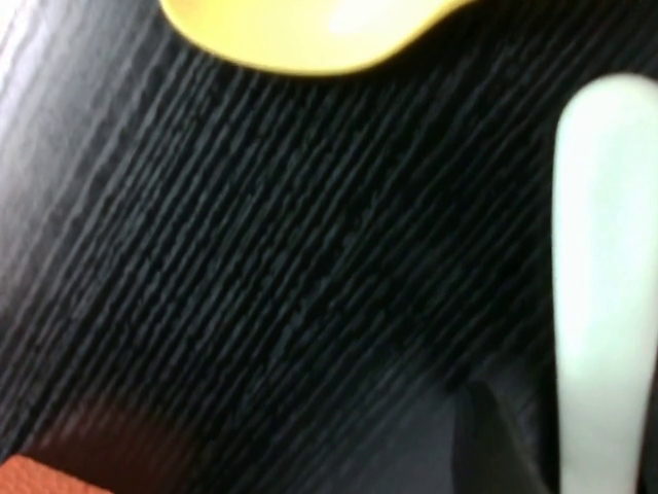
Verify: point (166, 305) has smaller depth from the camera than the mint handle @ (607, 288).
no
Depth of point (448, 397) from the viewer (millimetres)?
around 137 mm
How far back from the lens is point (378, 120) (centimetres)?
around 12.5 cm
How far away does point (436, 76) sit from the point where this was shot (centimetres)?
around 12.2 cm
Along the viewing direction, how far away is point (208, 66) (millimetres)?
around 129 mm
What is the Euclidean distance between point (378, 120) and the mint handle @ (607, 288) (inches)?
around 2.2 in
